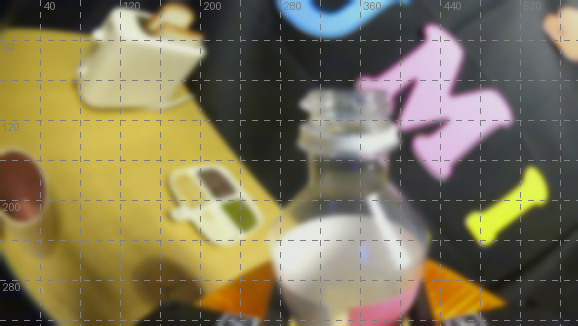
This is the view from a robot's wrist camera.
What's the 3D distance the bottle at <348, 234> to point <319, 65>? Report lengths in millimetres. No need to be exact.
approx. 588 millimetres
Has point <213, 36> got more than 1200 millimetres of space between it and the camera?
no
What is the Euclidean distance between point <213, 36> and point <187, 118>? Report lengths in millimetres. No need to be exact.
approx. 293 millimetres
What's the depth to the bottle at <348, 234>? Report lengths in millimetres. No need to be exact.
approx. 84 millimetres
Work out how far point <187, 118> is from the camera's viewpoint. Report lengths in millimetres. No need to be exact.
approx. 590 millimetres
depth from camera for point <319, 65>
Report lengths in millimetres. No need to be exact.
approx. 587 millimetres
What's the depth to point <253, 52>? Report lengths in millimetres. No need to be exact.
approx. 626 millimetres
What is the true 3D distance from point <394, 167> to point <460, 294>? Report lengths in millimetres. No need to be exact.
approx. 551 millimetres
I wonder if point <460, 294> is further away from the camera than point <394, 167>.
no
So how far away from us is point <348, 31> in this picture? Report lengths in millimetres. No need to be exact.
approx. 546 millimetres
